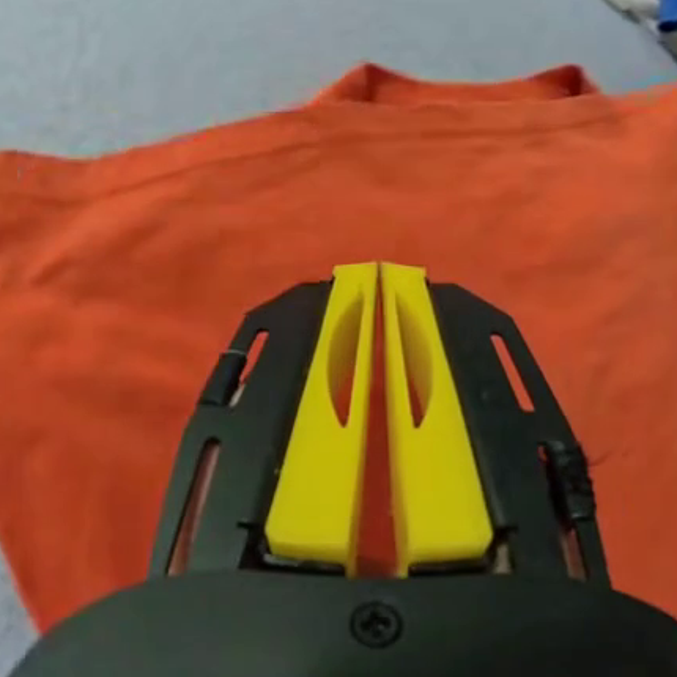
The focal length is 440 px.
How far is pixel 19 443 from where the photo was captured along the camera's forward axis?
0.18 m

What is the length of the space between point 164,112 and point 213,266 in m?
0.12

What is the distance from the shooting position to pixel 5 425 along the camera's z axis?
0.18 metres

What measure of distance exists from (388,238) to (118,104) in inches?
7.84

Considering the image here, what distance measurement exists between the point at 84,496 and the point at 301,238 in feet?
0.57

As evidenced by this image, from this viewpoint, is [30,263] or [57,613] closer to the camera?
[57,613]

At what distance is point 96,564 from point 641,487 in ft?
1.07

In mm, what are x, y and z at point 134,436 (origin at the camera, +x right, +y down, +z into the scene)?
(-93, 46, 192)

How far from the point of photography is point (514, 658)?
0.05 metres

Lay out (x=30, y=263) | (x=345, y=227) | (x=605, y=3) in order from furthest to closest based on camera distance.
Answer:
(x=605, y=3) > (x=345, y=227) > (x=30, y=263)

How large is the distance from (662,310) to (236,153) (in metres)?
0.35

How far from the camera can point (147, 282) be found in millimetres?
216

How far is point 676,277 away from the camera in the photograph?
324 mm

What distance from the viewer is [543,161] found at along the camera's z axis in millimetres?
319

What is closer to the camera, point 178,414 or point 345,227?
point 178,414

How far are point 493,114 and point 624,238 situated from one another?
0.501 feet

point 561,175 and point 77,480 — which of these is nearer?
point 77,480

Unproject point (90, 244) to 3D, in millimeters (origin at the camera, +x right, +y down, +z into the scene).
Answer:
(-132, -45, 212)

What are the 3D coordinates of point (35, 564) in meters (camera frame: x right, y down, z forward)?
(-0.139, 0.106, 0.165)

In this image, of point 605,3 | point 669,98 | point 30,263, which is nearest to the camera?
point 30,263

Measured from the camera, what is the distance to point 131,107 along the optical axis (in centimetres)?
25.0

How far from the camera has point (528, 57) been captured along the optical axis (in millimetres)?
368

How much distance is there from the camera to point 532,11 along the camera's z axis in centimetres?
40.7
